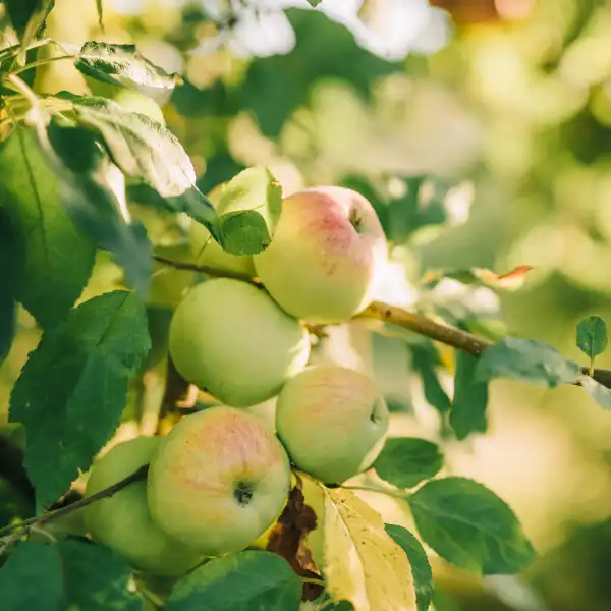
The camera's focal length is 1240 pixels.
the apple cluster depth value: 599 millimetres
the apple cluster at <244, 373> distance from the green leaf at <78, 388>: 93 millimetres
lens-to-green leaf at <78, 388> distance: 537 millimetres
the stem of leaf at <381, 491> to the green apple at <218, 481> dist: 101 millimetres
